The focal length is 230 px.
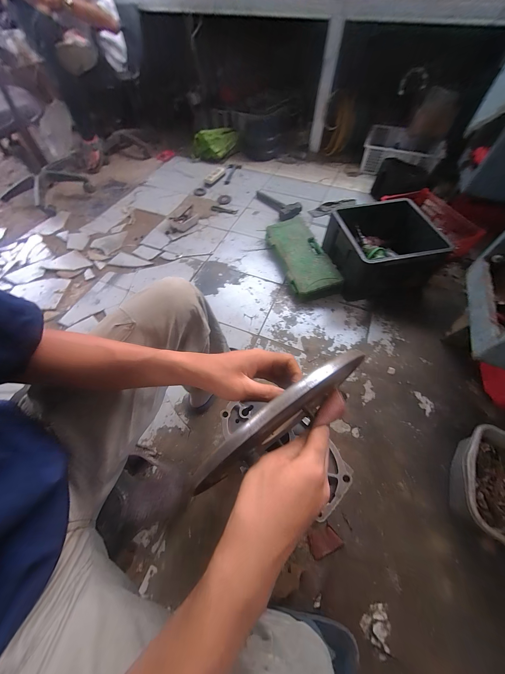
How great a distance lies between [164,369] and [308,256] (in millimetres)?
946

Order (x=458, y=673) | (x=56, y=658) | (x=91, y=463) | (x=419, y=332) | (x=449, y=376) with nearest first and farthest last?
(x=56, y=658)
(x=91, y=463)
(x=458, y=673)
(x=449, y=376)
(x=419, y=332)

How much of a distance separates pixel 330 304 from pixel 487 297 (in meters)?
0.48

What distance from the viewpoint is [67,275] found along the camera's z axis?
108.1 cm

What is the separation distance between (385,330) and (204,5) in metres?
2.02

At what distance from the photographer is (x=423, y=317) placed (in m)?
1.01

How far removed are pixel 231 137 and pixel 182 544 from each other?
2.44 meters

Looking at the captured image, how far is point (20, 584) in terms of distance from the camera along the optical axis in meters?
0.22

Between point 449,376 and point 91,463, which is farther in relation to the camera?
point 449,376

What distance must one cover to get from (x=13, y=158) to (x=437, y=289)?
2.80 m

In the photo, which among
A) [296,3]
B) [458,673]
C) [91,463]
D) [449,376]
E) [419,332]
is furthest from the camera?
[296,3]

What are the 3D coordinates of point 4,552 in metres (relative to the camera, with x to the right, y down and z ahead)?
(-0.228, 0.198, 0.211)

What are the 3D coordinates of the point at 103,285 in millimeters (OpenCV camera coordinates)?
(-687, -238, 1056)

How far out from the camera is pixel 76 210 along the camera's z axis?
1388 mm

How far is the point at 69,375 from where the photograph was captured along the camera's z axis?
289 mm

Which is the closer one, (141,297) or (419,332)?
(141,297)

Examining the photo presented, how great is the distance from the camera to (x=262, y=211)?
1357 millimetres

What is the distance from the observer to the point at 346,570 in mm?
560

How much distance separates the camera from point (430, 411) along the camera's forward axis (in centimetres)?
74.8

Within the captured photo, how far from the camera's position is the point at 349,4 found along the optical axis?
3.682 feet

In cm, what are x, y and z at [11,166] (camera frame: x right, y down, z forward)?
(-175.3, -123.9, 166.5)

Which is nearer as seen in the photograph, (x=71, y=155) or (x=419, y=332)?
(x=419, y=332)

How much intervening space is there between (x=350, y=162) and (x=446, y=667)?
2.33 meters
